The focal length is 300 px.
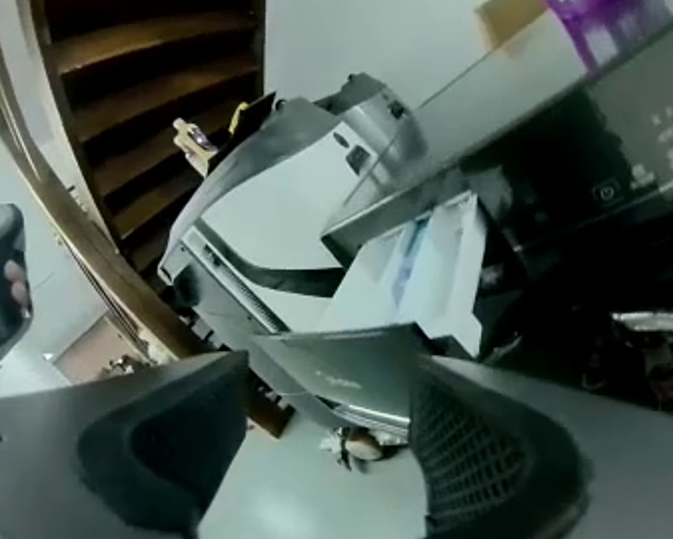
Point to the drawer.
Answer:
[424,268]

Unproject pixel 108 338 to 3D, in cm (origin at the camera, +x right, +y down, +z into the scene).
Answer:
(-535.3, 184.3, 621.6)

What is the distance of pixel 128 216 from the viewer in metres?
1.340

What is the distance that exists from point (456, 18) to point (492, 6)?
1.200 feet

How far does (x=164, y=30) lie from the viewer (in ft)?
3.059

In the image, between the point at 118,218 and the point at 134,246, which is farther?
the point at 134,246

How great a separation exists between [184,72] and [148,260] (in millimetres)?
1053

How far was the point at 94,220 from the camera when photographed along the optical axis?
1217 mm

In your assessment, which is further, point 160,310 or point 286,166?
point 160,310

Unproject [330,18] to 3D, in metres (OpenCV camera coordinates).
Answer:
(-0.028, -1.290, 1.222)

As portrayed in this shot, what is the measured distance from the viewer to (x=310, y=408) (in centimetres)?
99.7

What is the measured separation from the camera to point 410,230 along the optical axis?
298 millimetres

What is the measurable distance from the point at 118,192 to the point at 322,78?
4.100 feet

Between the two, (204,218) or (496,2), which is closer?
(204,218)

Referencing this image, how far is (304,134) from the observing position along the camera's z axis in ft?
2.012

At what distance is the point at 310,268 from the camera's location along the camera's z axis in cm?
64.0

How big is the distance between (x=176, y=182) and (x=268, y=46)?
0.985 m

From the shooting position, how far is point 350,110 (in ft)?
3.531
